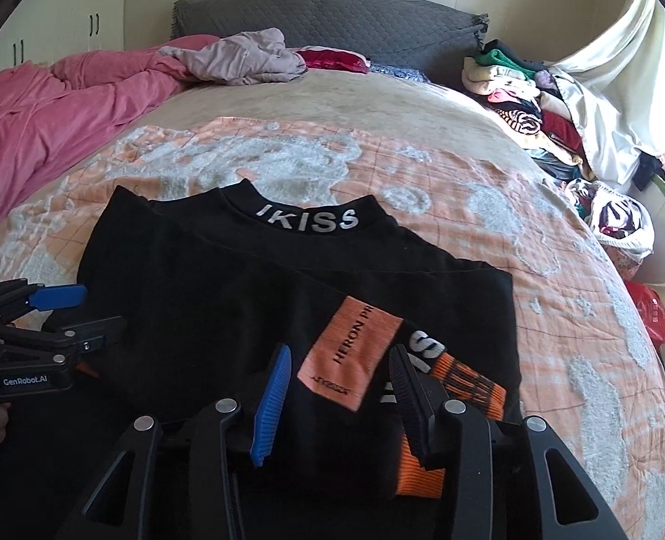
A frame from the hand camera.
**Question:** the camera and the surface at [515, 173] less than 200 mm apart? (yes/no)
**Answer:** no

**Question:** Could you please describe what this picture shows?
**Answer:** Black robotic grippers, some with blue pads, are in front of a black garment with white lettering and orange details, laid on a bed with a patterned peach cover, with a pink blanket and a pile of clothes in the background.

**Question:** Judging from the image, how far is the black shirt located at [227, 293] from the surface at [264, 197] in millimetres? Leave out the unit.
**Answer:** 124

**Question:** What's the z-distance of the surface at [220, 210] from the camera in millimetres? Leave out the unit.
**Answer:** 248

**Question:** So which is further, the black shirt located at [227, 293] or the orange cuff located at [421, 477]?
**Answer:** black shirt

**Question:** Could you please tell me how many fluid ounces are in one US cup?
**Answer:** There are 8 US fluid ounces in one US cup.

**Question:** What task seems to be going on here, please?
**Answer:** The robot appears to be folding a black garment on a bed.

